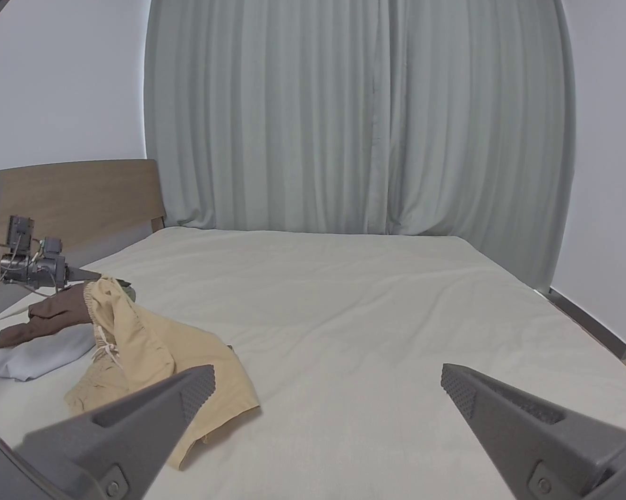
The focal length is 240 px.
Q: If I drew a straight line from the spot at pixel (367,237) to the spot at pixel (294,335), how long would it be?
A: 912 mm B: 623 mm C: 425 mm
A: A
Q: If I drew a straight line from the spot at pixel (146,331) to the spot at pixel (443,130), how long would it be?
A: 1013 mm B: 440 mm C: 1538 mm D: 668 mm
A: C
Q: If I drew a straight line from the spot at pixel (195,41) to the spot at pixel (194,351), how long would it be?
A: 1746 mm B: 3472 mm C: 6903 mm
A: A
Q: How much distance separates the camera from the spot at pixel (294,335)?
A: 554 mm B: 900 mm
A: A
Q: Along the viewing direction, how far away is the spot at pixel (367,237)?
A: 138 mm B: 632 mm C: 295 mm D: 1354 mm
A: D
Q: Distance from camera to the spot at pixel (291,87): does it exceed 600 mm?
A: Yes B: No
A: A
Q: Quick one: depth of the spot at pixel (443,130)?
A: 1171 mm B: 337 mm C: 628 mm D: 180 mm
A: A
